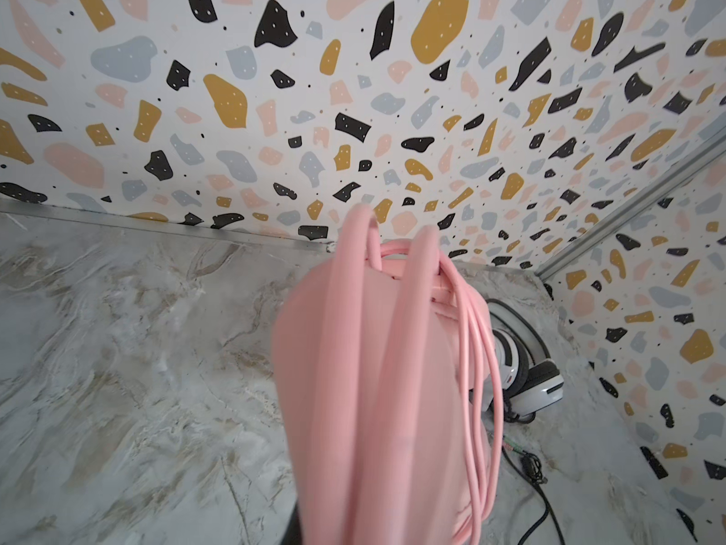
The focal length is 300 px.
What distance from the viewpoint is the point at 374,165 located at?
1.590 feet

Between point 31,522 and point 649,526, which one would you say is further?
point 649,526

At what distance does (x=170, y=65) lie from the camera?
0.317 meters

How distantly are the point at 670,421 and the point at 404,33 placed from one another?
2.760 feet

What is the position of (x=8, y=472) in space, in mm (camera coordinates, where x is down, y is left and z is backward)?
(161, 308, -237)

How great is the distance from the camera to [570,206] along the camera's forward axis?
693 millimetres

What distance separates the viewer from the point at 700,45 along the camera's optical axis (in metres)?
0.468

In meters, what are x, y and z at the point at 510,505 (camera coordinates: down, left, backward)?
(0.310, -0.209, -0.435)

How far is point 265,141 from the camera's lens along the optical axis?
0.408m

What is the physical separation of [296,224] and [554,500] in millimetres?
581

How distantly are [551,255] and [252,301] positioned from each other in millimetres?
776

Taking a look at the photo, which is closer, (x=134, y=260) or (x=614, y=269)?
(x=134, y=260)

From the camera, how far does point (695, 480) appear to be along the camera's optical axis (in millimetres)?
613

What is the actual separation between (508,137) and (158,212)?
0.553 metres

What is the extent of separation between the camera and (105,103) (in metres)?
0.325

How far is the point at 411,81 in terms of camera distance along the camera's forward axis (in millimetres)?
401

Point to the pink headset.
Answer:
[362, 378]

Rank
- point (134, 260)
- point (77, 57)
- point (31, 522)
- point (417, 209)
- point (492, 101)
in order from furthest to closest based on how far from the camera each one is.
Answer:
point (417, 209) → point (492, 101) → point (134, 260) → point (77, 57) → point (31, 522)
